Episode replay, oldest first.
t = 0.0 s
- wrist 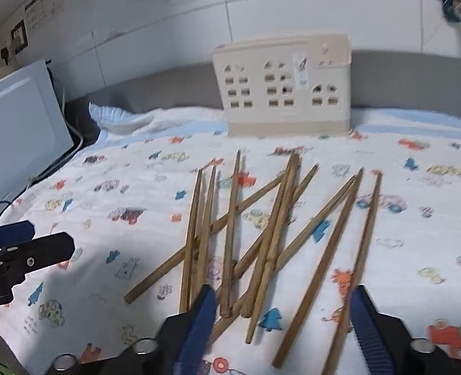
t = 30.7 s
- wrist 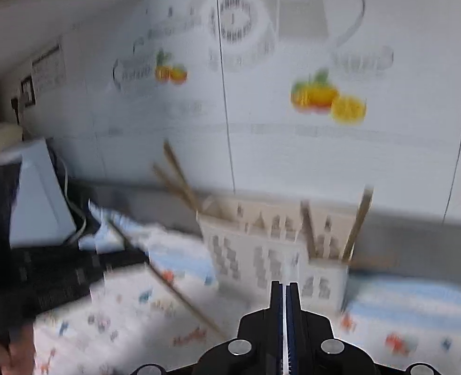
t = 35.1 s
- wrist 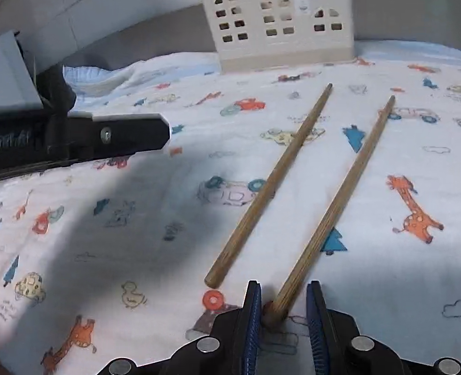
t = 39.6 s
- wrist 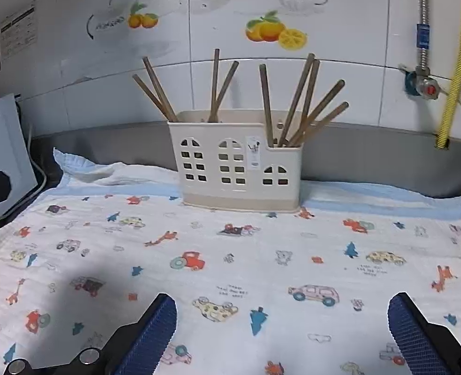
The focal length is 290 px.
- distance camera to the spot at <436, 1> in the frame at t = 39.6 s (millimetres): 314
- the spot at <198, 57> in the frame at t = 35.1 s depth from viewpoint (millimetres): 453
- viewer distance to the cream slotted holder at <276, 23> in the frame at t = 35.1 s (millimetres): 328
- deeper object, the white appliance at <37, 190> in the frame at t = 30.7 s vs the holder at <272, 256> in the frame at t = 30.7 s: white appliance
